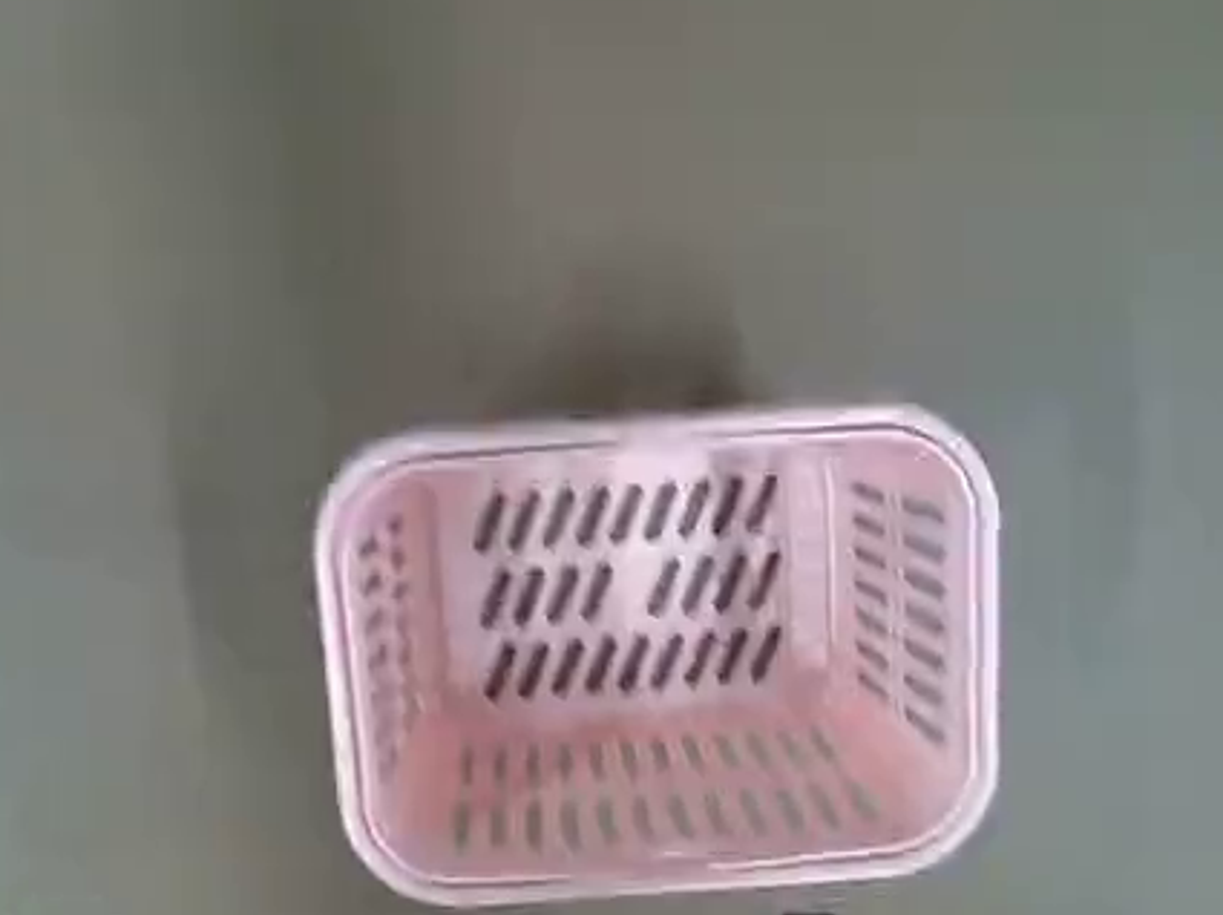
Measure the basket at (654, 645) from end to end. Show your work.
Physical size: about 27.6 cm
Edges: (327, 676), (996, 635)
Size in pixels = sqrt((996 - 327)^2 + (676 - 635)^2) = 670 px
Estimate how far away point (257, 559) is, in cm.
60.3
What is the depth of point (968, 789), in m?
0.471
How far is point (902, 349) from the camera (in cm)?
58.3
